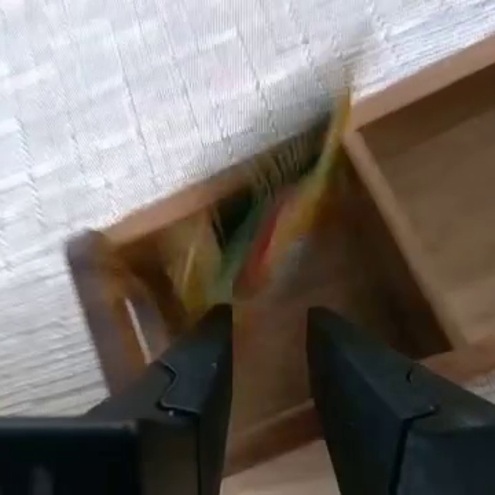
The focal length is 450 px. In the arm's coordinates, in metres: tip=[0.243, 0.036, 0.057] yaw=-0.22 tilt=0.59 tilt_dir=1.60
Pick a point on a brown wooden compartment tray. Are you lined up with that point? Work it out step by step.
Brown wooden compartment tray: pixel (487, 248)
Where the gripper would land: (289, 336)
Offset right in the picture ≈ 0.070 m
Offset up in the picture ≈ 0.029 m
Picture right, in the arm's axes = (cos(yaw), sin(yaw)) = (cos(-0.22), sin(-0.22)) = (0.976, -0.218)
Picture up, in the arm's axes = (-sin(yaw), cos(yaw)) = (0.218, 0.976)
Move = offset right * picture right + offset up * picture up = 0.070 * (0.976, -0.218) + 0.029 * (0.218, 0.976) = (0.075, 0.013) m
Target = tip + move = (0.243, 0.036) + (0.075, 0.013) = (0.318, 0.049) m
Length of the move = sqrt(0.075^2 + 0.013^2) = 0.076 m
Lined up (within 0.02 m)? 0.076 >= 0.02, so no
